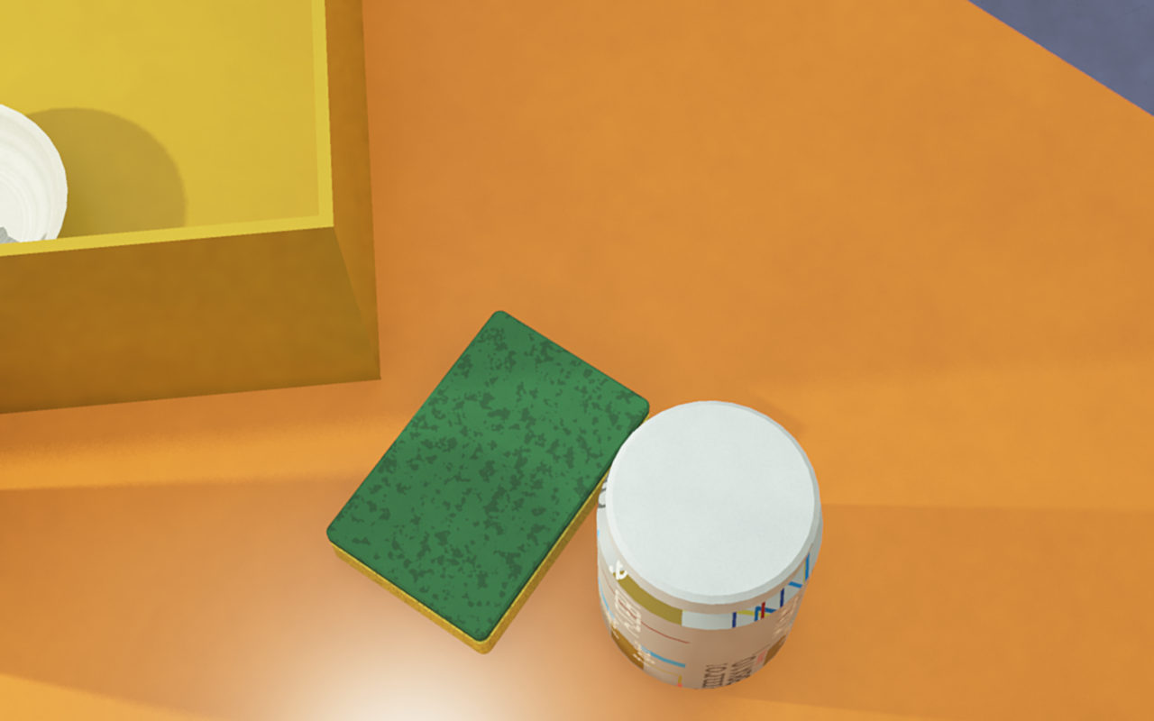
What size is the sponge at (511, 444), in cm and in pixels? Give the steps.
Real span ~ 10.5 cm
Opposite edges: (401, 600), (575, 355)
Apparent span = sqrt((575 - 401)**2 + (600 - 355)**2) = 301 px
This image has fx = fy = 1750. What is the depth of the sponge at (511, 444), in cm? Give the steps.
Distance = focal length * real span / apparent span = 1750 * 10.5 / 301 = 61.0 cm
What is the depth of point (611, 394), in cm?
61.4
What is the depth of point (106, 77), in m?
0.695
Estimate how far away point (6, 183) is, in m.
0.672
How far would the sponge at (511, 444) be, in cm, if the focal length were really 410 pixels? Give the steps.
Distance = focal length * real span / apparent span = 410 * 10.5 / 301 = 14.3 cm
